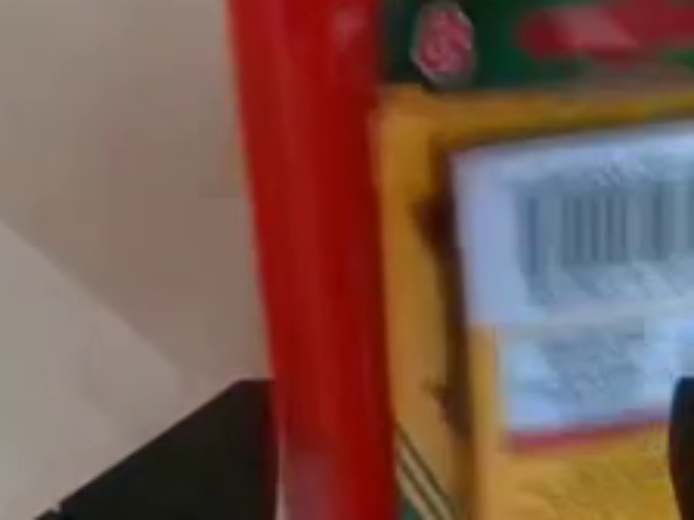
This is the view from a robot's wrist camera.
The spot at (212, 425) — depth in cm? Round it.
9 cm
The spot at (97, 450) — depth in cm? Round it.
15 cm
The spot at (147, 134) — depth in cm? Round it.
14 cm
The spot at (162, 509) — depth in cm? Round it.
7 cm
The spot at (94, 26) — depth in cm? Round it.
13 cm
